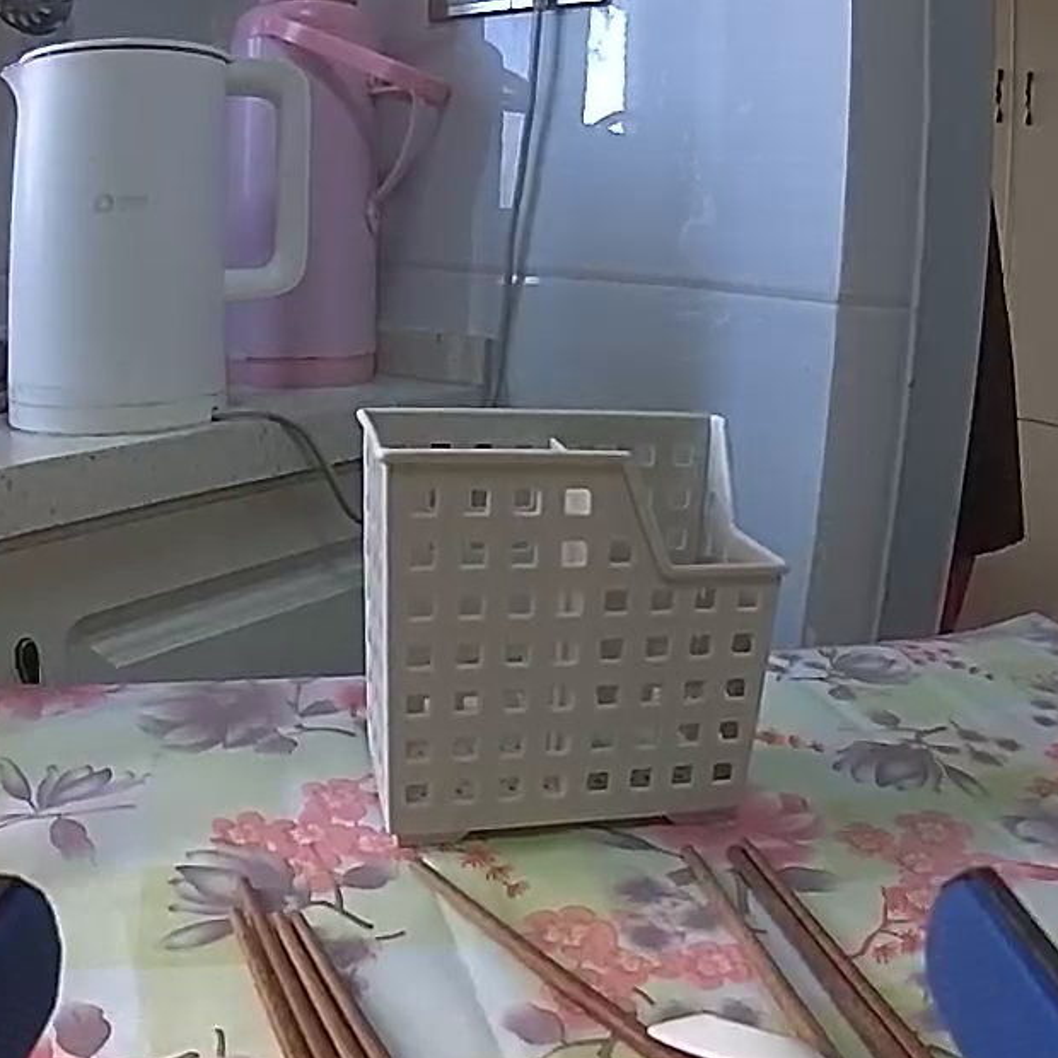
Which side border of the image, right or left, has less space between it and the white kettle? left
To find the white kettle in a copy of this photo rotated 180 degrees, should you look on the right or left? right
